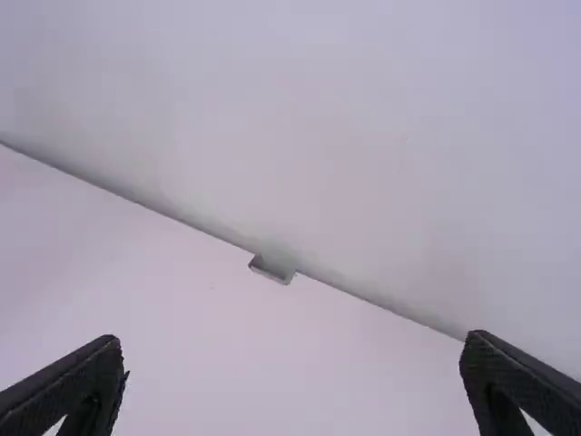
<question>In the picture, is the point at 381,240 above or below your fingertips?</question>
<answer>above</answer>
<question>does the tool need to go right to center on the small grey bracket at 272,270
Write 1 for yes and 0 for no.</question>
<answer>0</answer>
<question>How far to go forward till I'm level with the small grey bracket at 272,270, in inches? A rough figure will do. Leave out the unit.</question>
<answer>14</answer>
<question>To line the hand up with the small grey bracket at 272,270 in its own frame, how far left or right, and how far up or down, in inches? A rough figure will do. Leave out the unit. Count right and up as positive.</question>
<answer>[-1, -9]</answer>
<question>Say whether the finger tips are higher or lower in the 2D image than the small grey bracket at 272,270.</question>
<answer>lower</answer>
